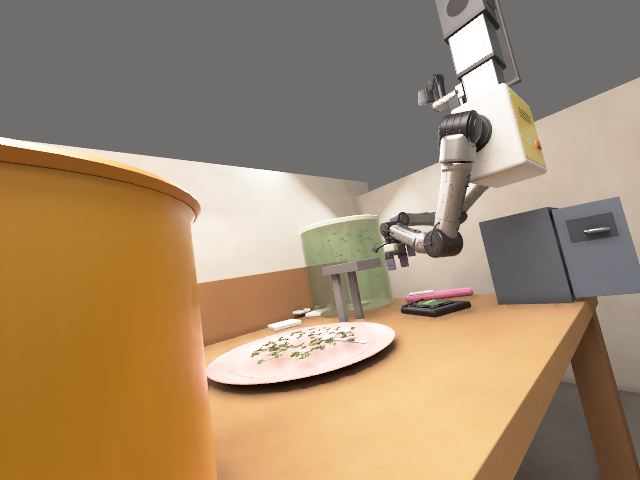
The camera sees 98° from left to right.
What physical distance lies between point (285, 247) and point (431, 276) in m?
1.296

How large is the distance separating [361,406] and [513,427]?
23.1cm

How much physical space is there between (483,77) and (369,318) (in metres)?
1.055

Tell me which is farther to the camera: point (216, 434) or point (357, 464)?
point (216, 434)

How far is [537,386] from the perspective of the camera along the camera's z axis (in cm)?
49.3

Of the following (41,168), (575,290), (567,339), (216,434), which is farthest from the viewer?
(575,290)

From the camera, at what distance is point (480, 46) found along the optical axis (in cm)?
99.1

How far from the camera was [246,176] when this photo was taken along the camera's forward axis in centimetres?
225.1

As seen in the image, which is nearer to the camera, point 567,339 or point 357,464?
point 357,464

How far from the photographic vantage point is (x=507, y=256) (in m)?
1.091

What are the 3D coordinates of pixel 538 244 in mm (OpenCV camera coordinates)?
(792, 16, 1015)

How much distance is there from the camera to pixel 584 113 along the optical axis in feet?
5.479

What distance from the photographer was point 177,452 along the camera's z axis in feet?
0.788

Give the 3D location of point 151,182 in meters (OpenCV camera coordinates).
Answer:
(-0.151, -0.051, 0.250)

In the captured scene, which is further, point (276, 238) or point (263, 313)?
point (276, 238)

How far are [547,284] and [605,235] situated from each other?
0.229m

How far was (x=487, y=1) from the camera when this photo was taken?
99.8 centimetres

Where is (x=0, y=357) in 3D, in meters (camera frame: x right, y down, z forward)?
(-0.185, 0.068, 0.162)

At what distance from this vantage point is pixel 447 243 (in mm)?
937

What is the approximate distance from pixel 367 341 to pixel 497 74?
101.7 centimetres

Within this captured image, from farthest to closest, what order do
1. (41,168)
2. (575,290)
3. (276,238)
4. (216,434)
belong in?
(276,238) → (575,290) → (216,434) → (41,168)

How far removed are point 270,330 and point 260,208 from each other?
1.124 m

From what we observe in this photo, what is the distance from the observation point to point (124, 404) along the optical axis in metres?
0.206
